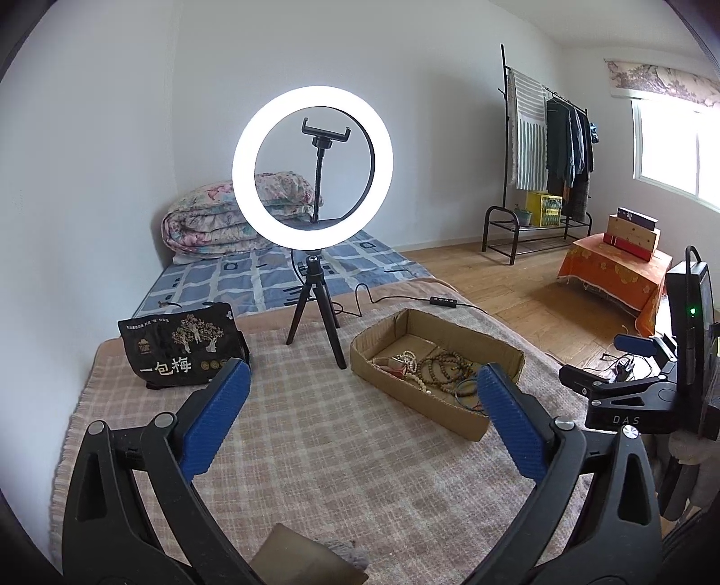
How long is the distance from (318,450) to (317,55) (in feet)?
6.248

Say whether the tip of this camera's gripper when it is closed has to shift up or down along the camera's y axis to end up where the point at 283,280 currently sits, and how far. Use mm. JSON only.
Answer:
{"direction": "up", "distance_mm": 46}

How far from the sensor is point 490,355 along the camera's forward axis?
443 millimetres

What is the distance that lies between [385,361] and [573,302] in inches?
56.78

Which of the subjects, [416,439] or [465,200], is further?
[465,200]

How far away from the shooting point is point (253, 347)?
1.759 ft

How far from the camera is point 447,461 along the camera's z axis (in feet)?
0.983

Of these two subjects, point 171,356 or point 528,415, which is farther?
point 171,356

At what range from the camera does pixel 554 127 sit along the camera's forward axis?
1582mm

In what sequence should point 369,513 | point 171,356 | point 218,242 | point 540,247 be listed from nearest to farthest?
1. point 369,513
2. point 171,356
3. point 218,242
4. point 540,247

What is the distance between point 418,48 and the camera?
1438 millimetres

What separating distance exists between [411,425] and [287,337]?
325mm

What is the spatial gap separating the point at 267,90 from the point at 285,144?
376mm

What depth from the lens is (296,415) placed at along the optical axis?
1.253ft

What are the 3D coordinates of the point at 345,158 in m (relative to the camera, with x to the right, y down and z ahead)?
(-0.096, -0.806, 1.653)

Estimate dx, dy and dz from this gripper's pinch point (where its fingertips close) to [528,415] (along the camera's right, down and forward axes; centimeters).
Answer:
(5.7, 0.9, -5.7)

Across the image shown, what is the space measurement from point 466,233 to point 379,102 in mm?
1283

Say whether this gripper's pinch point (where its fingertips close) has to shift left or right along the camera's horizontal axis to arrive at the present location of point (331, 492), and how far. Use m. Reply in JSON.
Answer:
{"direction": "left", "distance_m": 0.035}

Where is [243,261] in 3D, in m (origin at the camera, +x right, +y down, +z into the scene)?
(-0.483, -0.093, 1.067)

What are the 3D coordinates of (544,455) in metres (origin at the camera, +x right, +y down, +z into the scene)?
(0.056, 0.052, 0.058)

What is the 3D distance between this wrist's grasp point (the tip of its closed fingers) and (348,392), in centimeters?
32.8

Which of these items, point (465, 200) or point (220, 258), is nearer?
point (220, 258)

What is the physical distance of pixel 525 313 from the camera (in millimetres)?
1213

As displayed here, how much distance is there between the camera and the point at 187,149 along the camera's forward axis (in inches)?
48.75

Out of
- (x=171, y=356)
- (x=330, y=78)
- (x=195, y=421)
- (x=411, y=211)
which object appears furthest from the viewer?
(x=411, y=211)

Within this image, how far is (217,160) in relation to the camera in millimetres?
1342

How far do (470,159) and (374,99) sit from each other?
0.917 m
